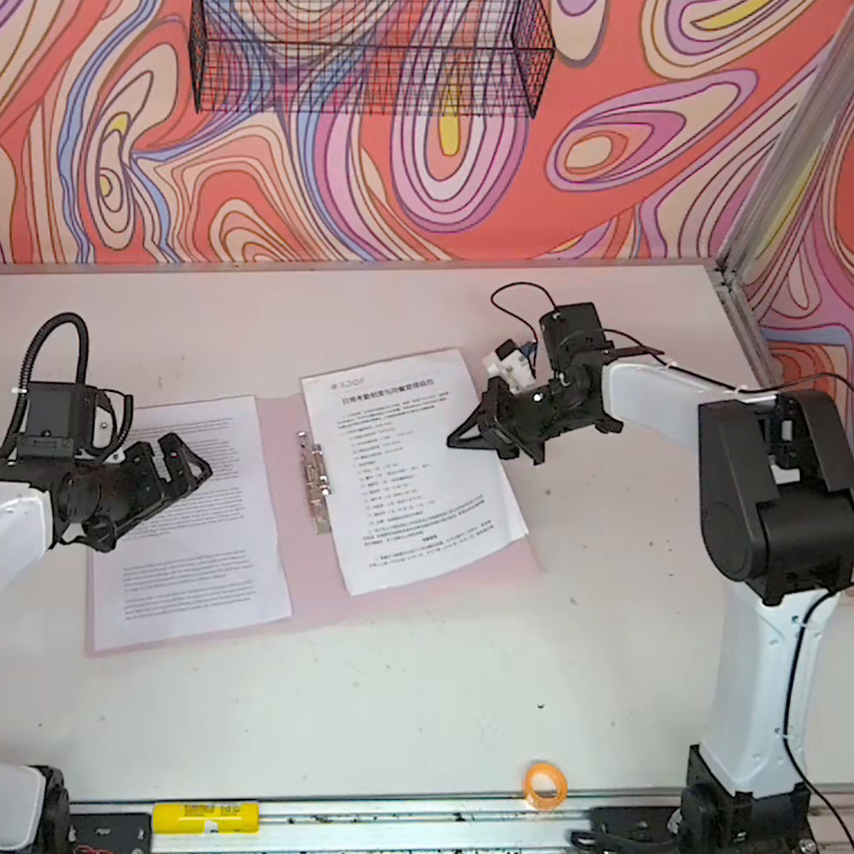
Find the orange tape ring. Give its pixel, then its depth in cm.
(539, 771), 79.1 cm
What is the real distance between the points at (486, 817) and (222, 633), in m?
0.31
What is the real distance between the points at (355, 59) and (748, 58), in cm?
49.6
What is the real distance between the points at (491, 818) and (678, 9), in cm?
92.1
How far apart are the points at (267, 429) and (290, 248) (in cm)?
34.0
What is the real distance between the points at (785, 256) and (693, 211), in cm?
14.0
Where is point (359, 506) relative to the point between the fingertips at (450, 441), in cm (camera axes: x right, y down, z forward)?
-11.1, 7.4, -2.8
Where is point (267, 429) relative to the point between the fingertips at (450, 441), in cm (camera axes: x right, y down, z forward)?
-22.3, -1.1, 3.2
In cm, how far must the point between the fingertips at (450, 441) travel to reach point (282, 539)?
23.6
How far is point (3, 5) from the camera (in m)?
0.97
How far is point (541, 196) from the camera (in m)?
1.20
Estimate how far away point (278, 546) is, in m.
0.94
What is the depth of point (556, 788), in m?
0.78
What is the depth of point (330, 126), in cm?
111.1
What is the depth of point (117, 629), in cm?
89.3
